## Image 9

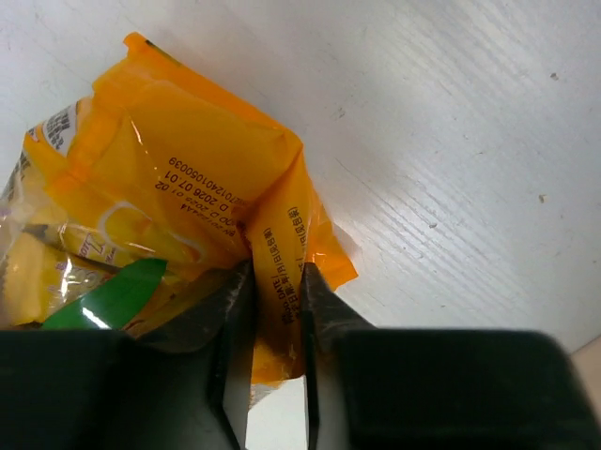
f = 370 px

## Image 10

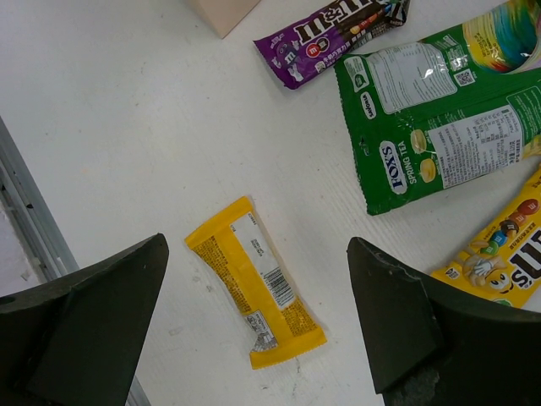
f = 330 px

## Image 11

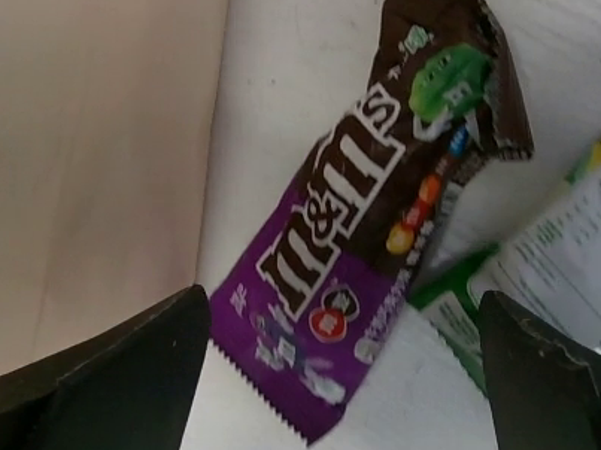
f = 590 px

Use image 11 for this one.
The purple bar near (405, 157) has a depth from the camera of 146 mm.
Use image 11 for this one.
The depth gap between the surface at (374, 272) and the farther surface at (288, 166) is 29 mm.
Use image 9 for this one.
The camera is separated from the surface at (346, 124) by 148 mm.
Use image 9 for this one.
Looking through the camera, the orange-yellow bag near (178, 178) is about 109 mm away.
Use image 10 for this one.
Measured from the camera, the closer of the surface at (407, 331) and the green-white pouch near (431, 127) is the surface at (407, 331).
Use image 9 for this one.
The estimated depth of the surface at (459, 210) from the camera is 159 mm.
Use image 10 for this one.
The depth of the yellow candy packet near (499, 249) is 250 mm.
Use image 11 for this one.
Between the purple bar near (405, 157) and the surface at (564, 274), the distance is 50 mm.
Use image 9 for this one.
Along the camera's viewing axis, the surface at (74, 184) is 107 mm out.
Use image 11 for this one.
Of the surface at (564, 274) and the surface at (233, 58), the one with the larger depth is the surface at (233, 58).
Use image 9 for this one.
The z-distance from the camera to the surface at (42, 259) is 114 mm.
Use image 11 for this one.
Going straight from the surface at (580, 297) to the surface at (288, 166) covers 96 mm.
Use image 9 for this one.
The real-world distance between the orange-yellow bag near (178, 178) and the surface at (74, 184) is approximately 30 mm.
